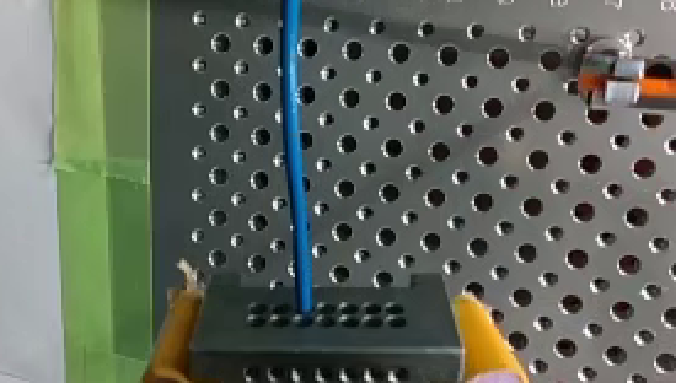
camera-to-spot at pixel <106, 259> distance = 14.3 inches
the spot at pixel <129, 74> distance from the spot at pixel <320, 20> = 3.7 inches
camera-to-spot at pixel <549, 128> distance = 12.0 inches
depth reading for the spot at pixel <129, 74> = 13.4 inches
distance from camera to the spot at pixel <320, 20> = 12.5 inches
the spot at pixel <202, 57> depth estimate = 13.1 inches
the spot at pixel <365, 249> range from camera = 13.1 inches
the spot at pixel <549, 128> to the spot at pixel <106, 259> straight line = 8.5 inches
